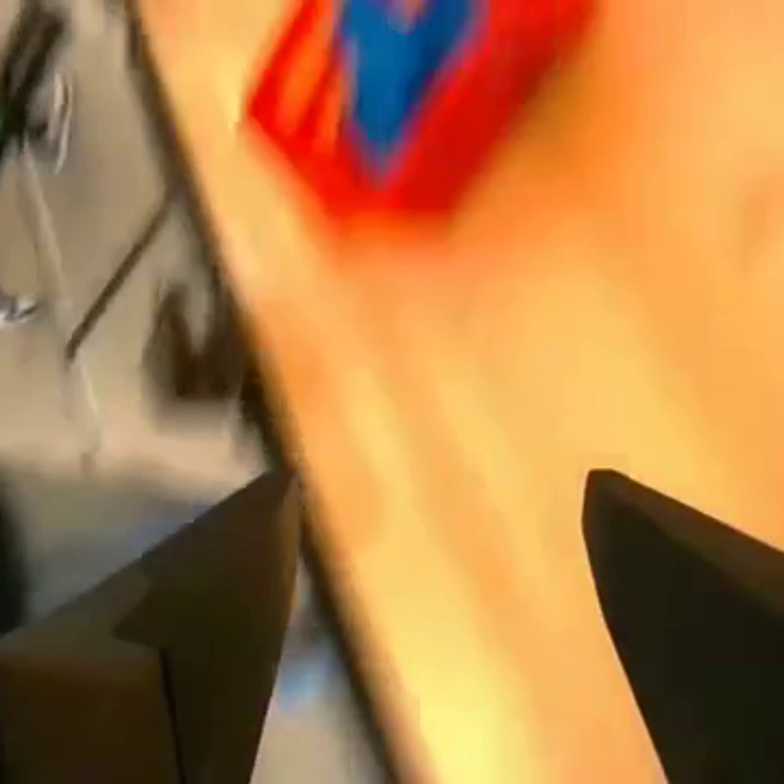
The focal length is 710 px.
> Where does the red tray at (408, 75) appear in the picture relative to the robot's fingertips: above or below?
Above
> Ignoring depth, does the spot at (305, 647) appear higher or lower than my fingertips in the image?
Lower
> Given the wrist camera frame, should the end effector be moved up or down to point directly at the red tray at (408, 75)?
Up
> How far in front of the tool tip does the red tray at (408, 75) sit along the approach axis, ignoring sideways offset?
0.226 m
